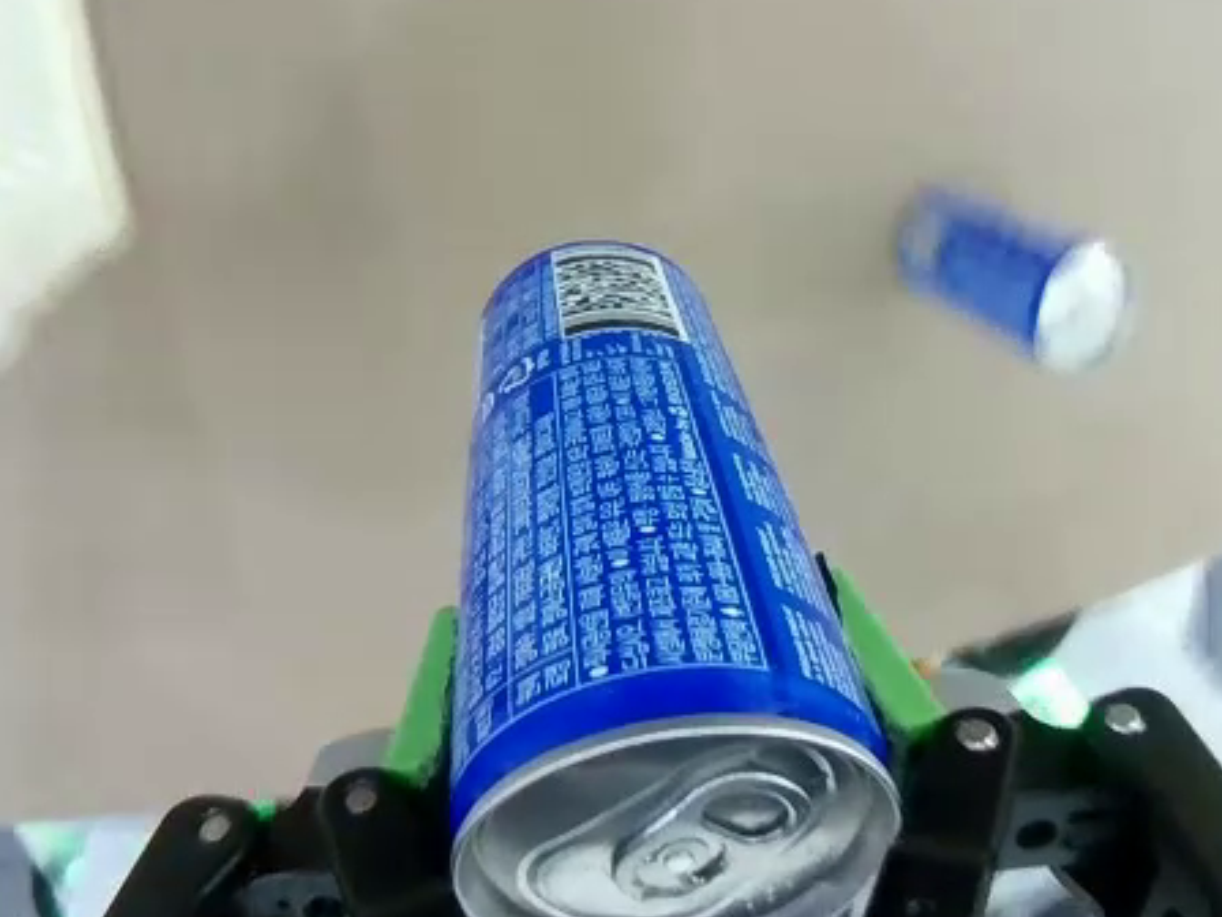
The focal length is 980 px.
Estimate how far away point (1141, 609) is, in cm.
73.8
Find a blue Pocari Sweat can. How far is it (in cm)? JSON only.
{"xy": [675, 790], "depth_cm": 9.3}
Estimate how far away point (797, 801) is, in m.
0.095
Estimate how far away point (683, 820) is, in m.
0.094
